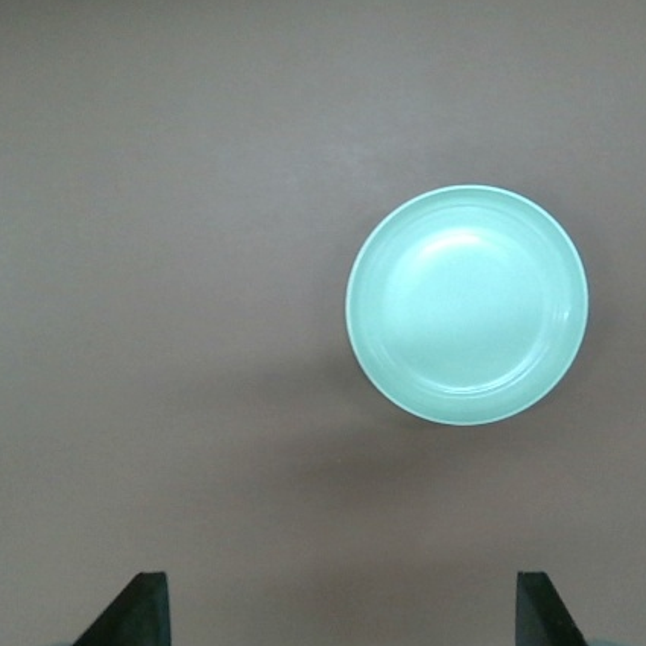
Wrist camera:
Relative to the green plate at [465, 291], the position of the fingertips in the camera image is lower.
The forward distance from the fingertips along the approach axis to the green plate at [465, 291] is 338 mm.
